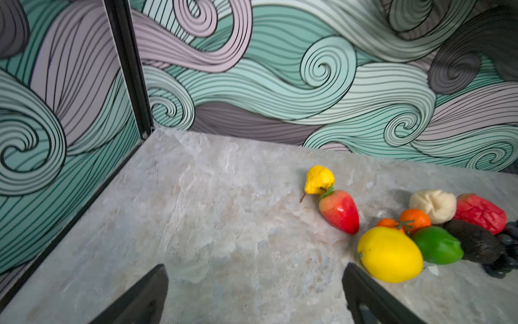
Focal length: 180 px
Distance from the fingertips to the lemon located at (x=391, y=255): 24 cm.
